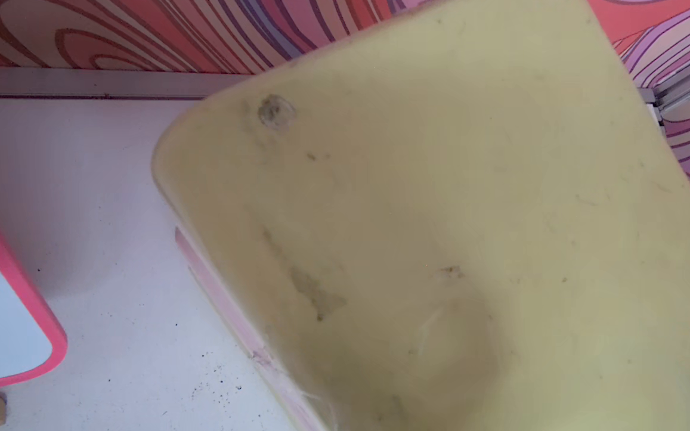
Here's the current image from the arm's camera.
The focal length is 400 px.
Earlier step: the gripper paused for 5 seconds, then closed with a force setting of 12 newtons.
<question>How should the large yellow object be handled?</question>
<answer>Grip it firmly by an edge and move it slowly so it doesn't knock into things nearby.</answer>
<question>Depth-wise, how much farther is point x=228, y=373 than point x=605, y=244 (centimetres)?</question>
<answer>Something like 16.6 cm.</answer>
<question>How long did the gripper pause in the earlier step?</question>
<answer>5 seconds</answer>
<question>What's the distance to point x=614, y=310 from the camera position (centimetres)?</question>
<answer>Point x=614, y=310 sits about 13.2 cm away.</answer>
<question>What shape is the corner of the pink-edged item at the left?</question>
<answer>Rounded</answer>
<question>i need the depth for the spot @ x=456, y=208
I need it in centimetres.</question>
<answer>I'd estimate 12.3 cm.</answer>
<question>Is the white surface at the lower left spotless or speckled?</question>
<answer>Speckled with dark bits</answer>
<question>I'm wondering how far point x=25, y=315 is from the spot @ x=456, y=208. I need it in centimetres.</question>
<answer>roughly 20.7 cm</answer>
